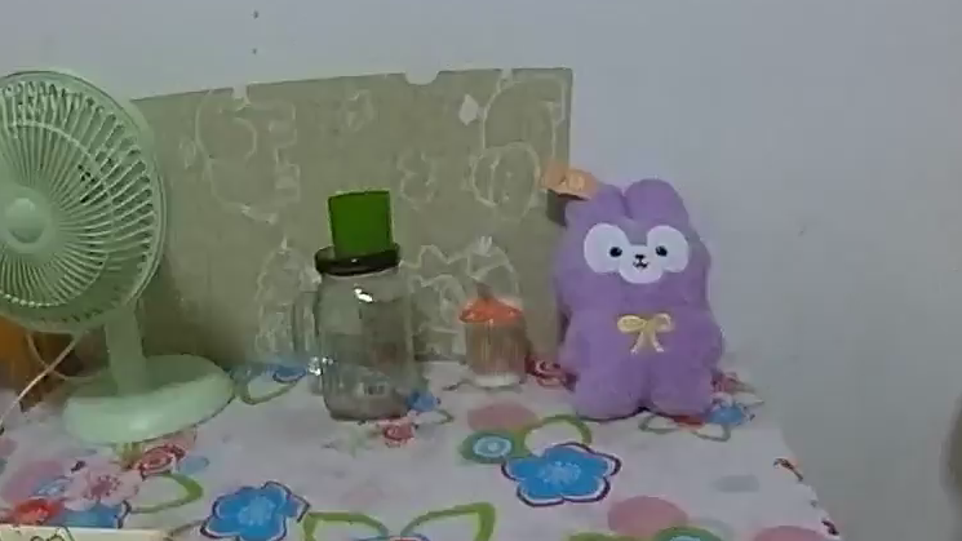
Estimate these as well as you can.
**Question:** need width of the purple plush bunny
**Answer:** 4.9 inches.

**Question:** Need depth of the green desk fan from the camera.
**Answer:** 19.5 inches.

